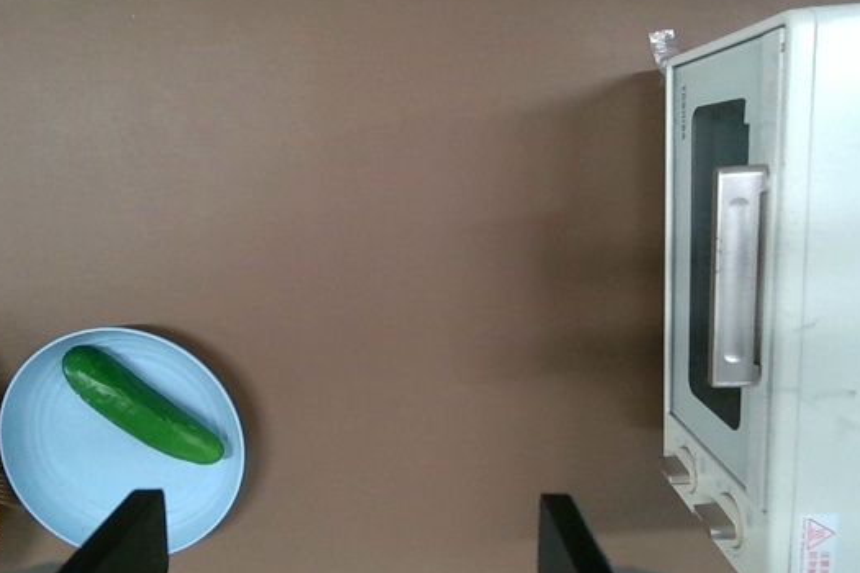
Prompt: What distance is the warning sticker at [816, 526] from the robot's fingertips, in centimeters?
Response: 35.7

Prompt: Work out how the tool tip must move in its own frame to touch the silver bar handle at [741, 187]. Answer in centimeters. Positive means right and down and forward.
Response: [+20.4, -7.8, +22.1]

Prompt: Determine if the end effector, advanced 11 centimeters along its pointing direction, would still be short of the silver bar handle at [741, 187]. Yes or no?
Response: yes

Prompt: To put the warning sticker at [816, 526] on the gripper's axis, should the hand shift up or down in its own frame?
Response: down

